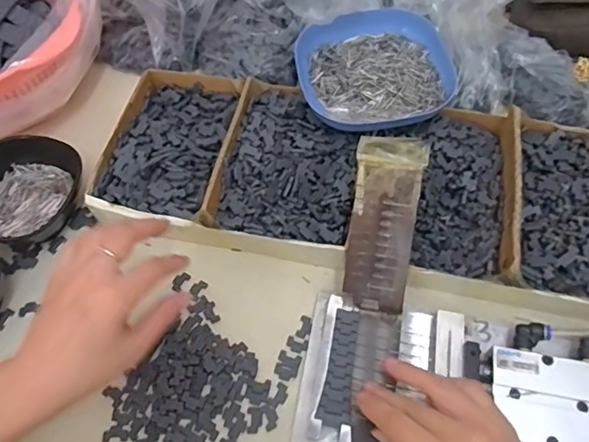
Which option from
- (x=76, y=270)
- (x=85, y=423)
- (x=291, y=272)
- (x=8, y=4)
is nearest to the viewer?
(x=76, y=270)

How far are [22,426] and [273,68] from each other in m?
0.369

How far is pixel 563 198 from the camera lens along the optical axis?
1.438 feet

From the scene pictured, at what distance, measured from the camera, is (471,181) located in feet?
1.493

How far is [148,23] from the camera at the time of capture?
557 mm

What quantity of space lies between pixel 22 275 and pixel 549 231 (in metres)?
0.459

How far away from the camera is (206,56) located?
545 millimetres

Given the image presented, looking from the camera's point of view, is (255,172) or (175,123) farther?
(175,123)

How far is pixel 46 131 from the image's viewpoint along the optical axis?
52.6 centimetres

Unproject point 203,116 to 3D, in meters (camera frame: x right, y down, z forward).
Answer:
(-0.092, -0.106, 0.514)

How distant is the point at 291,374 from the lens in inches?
16.43

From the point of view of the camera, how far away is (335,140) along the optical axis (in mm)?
469

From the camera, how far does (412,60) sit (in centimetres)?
48.9

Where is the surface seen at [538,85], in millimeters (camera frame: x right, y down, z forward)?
(248, -139, 517)

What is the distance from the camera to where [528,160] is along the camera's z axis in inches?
17.91

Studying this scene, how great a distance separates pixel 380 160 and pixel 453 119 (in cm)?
11.7

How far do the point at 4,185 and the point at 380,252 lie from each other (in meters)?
0.359

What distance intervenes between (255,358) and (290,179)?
0.154 m

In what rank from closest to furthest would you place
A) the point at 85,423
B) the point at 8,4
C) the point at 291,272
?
the point at 85,423
the point at 291,272
the point at 8,4

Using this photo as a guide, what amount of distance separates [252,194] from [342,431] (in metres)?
0.199

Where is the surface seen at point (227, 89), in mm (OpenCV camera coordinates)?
(-70, -137, 522)

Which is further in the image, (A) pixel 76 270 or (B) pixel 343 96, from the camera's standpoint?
(B) pixel 343 96
